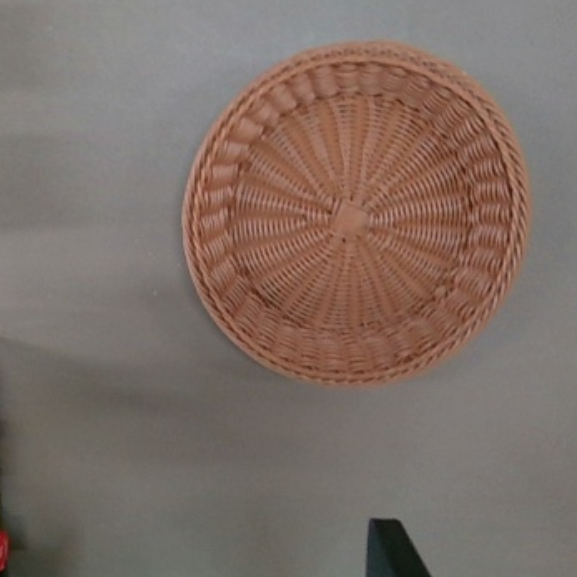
Looking at the basket, how wide is it? (in cm) Just the number. 29.1
Guess how far the basket is from the lens. (in cm) Just the number. 58.7
